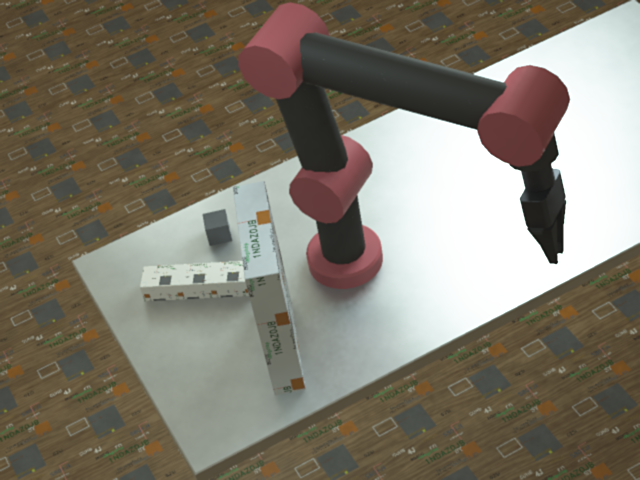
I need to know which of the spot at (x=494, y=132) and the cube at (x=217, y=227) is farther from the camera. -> Comparing the spot at (x=494, y=132) with the cube at (x=217, y=227), the object at greater depth is the cube at (x=217, y=227).
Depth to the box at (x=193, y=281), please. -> Along the camera's viewing axis, the box at (x=193, y=281) is 2.28 metres out.
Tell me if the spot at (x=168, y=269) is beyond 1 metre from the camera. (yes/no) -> yes
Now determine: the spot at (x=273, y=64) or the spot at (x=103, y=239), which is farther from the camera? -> Of the spot at (x=273, y=64) and the spot at (x=103, y=239), the one with the larger depth is the spot at (x=103, y=239).
